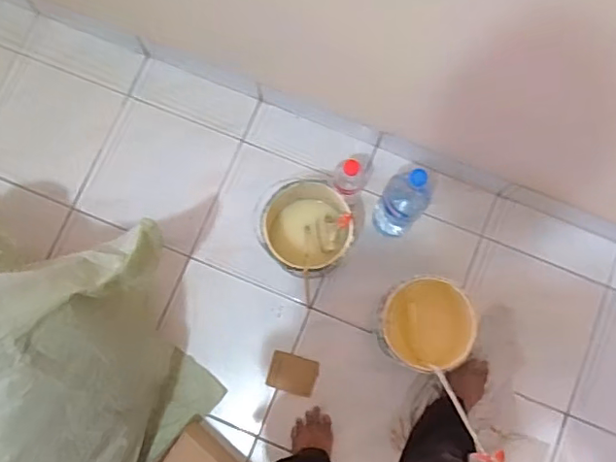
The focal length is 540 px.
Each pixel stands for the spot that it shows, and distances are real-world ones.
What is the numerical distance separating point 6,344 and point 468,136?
1068mm

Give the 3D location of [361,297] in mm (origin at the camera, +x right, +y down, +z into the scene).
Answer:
(129, 159, 1300)

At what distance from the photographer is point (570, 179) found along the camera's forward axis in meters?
1.322

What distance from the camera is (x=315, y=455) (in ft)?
4.013

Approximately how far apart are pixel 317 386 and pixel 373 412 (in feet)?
0.462

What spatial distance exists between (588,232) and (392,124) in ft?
1.809

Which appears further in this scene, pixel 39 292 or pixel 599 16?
pixel 599 16

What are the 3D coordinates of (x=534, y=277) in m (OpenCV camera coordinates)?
(0.538, 0.110, 1.288)

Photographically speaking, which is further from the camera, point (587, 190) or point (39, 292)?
point (587, 190)

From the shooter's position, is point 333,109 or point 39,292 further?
point 333,109

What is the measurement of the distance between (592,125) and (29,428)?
1.286m

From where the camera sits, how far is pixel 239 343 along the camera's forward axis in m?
1.298

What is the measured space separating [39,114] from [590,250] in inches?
60.85

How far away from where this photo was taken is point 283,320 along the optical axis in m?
1.298

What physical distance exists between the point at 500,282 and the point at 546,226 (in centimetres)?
20.2

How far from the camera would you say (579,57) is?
4.050 feet

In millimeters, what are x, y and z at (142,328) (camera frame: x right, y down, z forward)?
(-303, 179, 992)

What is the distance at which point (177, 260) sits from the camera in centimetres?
132.7

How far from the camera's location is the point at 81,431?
82.3 centimetres

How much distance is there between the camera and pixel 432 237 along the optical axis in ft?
4.243

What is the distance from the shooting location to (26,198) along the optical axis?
4.519 ft
